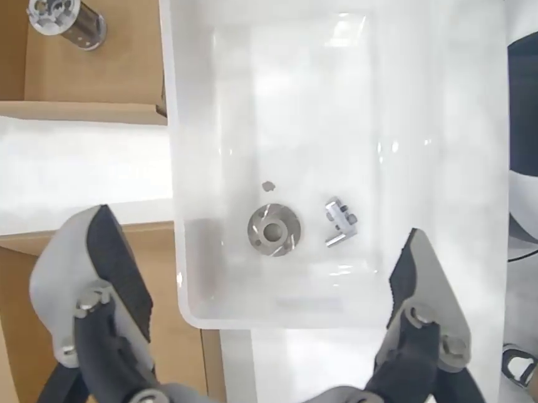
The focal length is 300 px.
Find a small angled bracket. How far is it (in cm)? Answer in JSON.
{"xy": [341, 220], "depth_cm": 30.4}
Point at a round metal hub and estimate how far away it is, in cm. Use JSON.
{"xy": [274, 229], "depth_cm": 30.6}
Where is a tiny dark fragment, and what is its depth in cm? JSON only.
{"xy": [267, 187], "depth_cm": 31.4}
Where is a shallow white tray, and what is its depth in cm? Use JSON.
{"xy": [170, 73], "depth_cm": 22.7}
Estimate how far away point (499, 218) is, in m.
0.285
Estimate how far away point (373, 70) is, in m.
0.291
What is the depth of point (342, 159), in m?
0.303
